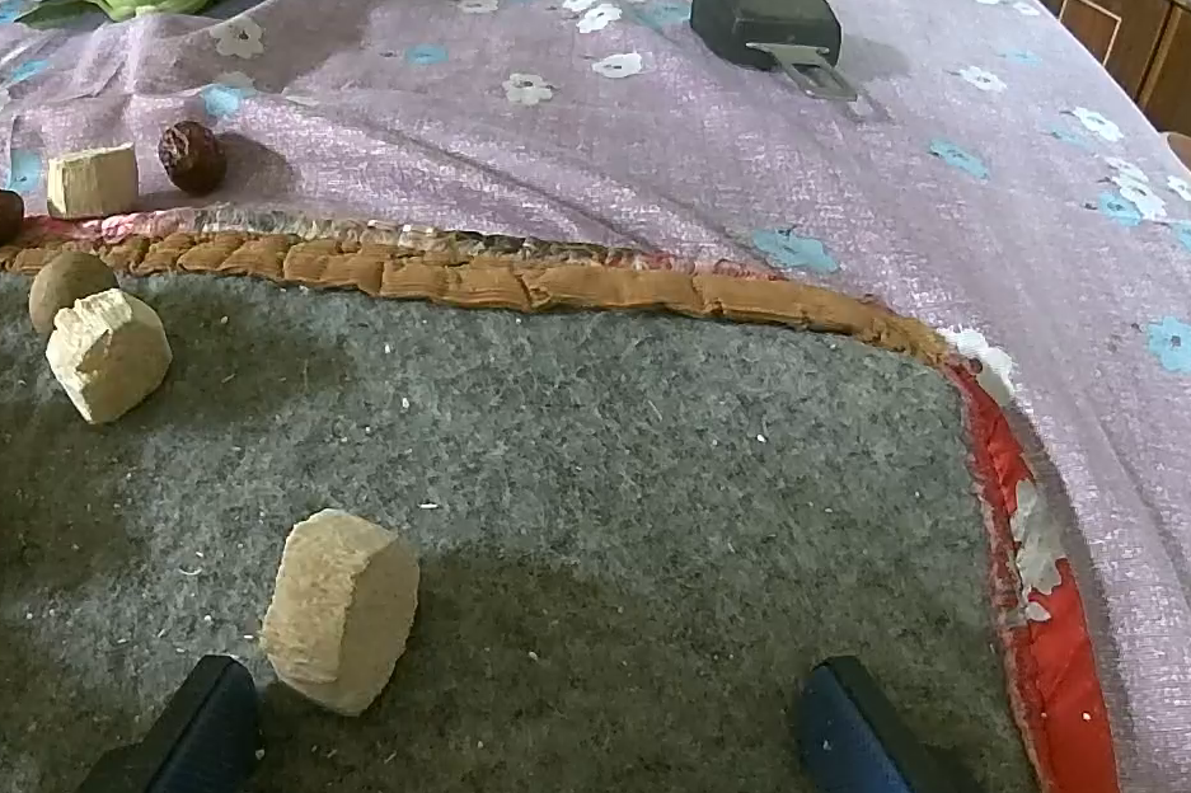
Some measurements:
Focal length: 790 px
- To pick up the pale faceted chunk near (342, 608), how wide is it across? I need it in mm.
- 21 mm, roughly.
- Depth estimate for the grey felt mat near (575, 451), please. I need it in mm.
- 141 mm, roughly.
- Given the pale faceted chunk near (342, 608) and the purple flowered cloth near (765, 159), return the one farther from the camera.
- The purple flowered cloth, by depth.
